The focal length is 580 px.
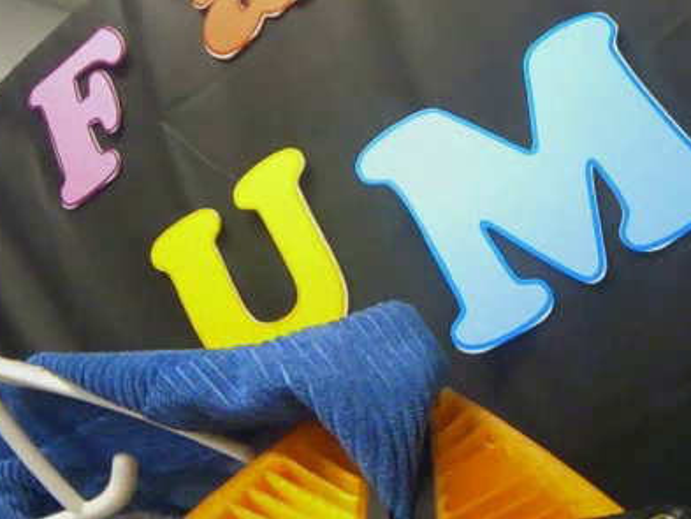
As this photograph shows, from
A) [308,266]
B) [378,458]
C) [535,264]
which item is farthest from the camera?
[308,266]

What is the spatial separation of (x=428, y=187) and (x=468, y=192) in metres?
0.045

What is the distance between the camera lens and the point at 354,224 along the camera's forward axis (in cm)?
62.5

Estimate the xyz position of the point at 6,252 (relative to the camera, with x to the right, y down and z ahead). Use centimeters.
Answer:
(-59.3, 2.4, 86.9)

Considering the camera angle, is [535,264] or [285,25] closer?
[535,264]

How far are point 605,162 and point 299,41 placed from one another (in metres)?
0.425

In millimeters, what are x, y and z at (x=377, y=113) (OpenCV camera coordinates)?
(35, -187, 618)

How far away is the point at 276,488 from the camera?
0.359 feet

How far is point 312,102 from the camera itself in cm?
66.1

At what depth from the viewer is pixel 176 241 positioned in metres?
0.741

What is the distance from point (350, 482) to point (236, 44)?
29.02 inches

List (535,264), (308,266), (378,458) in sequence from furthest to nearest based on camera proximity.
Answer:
(308,266) > (535,264) > (378,458)

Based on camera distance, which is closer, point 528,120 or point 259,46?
point 528,120

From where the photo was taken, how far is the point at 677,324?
18.25 inches

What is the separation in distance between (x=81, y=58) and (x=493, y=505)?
3.247 ft

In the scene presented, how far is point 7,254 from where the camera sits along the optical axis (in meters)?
0.867

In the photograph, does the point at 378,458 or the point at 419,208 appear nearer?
the point at 378,458

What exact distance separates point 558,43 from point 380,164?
0.803ft

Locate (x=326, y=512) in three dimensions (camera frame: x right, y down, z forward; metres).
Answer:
(-0.005, 0.057, 0.101)

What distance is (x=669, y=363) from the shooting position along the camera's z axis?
1.532ft

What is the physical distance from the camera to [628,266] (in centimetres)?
48.6

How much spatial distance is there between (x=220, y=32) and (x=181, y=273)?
1.276 ft

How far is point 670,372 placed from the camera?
0.466m
